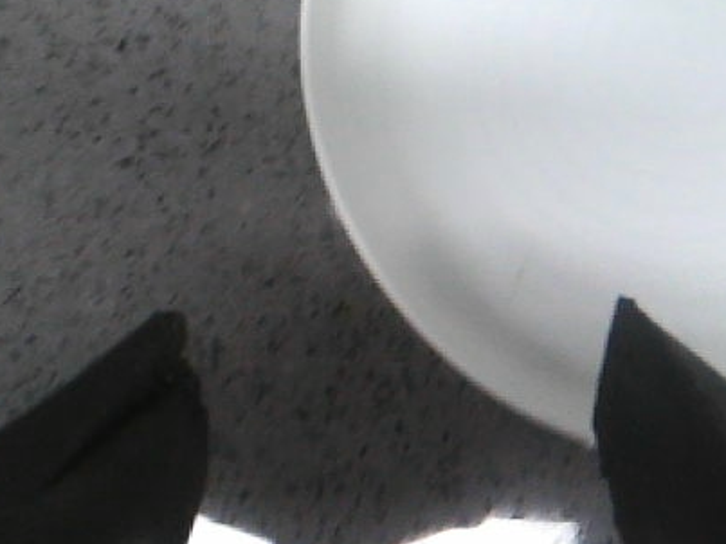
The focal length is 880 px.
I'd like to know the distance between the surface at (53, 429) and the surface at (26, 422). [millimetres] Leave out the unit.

5

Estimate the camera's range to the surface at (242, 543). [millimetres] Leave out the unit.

203

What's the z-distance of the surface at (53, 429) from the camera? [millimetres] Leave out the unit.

87

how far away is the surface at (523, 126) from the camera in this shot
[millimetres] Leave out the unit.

212

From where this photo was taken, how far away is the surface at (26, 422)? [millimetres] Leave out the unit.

90

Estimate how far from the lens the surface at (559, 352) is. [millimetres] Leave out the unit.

206

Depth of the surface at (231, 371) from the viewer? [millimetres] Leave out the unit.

207

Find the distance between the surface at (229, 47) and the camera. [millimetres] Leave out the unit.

215

